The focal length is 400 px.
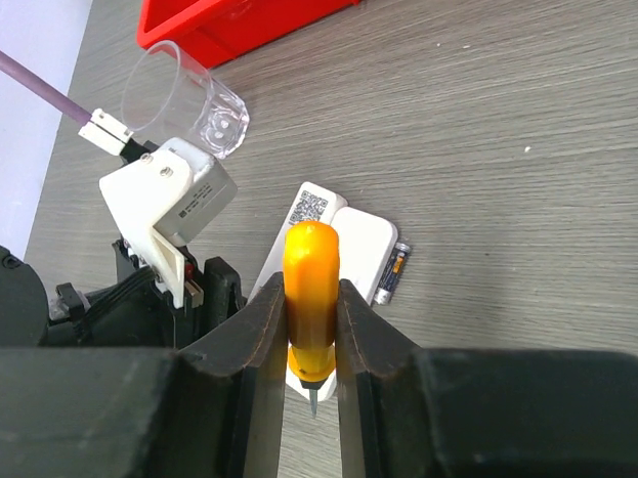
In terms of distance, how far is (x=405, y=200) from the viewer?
0.907 ft

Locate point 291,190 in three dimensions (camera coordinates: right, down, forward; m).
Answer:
(-0.023, -0.041, 0.339)

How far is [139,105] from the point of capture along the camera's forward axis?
0.36 metres

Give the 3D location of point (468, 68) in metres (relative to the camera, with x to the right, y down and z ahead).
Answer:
(0.102, -0.116, 0.270)

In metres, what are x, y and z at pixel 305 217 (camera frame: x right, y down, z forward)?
(-0.010, -0.016, 0.300)

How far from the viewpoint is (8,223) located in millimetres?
662

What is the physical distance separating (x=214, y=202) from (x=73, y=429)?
16.6 centimetres

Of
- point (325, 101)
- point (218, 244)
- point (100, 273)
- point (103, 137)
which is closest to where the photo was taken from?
point (103, 137)

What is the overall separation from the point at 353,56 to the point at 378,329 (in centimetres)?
29.3

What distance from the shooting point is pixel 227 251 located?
1.204 ft

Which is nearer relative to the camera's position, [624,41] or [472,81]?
[624,41]

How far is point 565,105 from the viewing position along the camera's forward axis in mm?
230

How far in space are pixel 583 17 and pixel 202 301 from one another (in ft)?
0.89

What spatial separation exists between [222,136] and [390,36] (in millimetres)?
172

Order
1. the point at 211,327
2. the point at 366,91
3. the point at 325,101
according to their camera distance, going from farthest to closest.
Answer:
1. the point at 325,101
2. the point at 366,91
3. the point at 211,327

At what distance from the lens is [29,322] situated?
17.0cm

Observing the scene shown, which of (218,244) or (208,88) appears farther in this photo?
(218,244)

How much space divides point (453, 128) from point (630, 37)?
0.10 metres

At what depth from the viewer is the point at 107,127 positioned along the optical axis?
186mm

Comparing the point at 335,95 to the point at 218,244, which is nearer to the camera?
the point at 335,95

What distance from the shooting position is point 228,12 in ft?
1.14

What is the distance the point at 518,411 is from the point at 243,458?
0.157ft

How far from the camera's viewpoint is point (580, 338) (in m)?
0.20
